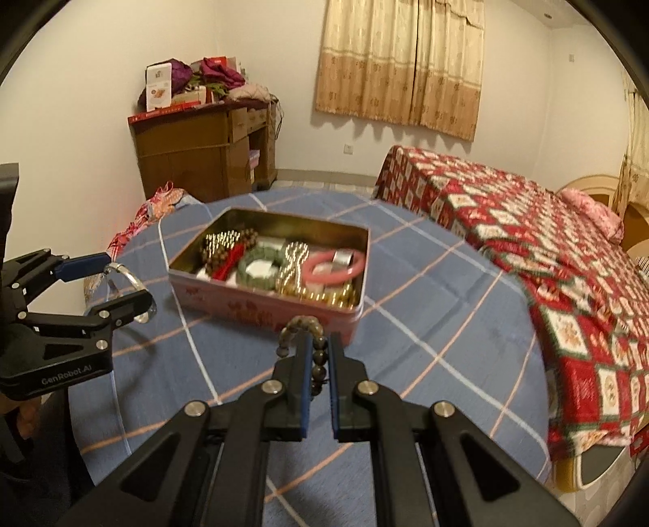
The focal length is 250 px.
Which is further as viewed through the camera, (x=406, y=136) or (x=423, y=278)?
(x=406, y=136)

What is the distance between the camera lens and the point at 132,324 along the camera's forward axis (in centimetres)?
21.4

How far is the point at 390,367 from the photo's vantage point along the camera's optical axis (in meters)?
0.210

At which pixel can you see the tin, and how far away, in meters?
[259,302], 0.214 meters

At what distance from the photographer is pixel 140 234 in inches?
13.52

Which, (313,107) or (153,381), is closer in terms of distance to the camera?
(153,381)

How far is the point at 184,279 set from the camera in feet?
0.723

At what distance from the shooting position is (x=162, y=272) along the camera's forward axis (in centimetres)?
28.3

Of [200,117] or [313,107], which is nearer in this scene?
[200,117]

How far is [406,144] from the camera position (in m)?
2.011

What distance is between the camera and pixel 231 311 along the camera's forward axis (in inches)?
9.10

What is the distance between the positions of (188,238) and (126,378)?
0.766 ft

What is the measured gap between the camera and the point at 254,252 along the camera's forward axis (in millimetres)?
309

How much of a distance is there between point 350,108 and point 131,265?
215.3 cm

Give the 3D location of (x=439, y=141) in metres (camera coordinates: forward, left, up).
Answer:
(1.929, -1.188, 1.305)

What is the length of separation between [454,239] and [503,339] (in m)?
0.214

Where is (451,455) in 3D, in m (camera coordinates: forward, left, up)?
(0.045, -0.035, -0.047)

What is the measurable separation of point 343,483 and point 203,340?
0.178 meters
